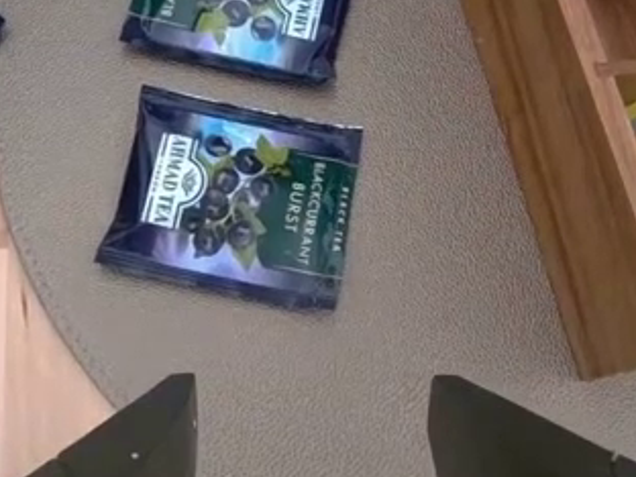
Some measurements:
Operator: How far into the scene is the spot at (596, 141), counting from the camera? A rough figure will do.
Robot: Approximately 19 centimeters.
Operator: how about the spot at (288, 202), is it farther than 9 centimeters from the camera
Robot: Yes.
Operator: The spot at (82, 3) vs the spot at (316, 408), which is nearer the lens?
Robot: The spot at (316, 408).
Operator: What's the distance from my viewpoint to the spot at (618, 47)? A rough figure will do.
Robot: Approximately 26 centimeters.
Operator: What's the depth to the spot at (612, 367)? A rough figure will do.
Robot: Approximately 20 centimeters.
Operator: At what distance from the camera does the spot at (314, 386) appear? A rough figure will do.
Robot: Approximately 20 centimeters.
